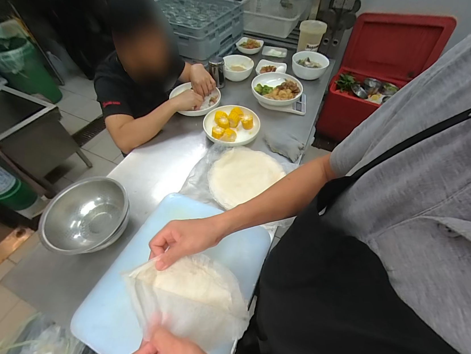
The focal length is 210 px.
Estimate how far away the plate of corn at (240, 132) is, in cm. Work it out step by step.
Edge pixels: (202, 125), (260, 125)
Actual size ≈ 22.8 cm
Apparent size = 260 - 202 = 58 px
Depth = focal length × actual size / apparent size = 210 × 22.8 / 58 = 82.6 cm
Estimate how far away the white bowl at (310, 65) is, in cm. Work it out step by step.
Edge pixels: (291, 64), (329, 64)
Actual size ≈ 19.6 cm
Apparent size = 329 - 291 = 38 px
Depth = focal length × actual size / apparent size = 210 × 19.6 / 38 = 108.3 cm
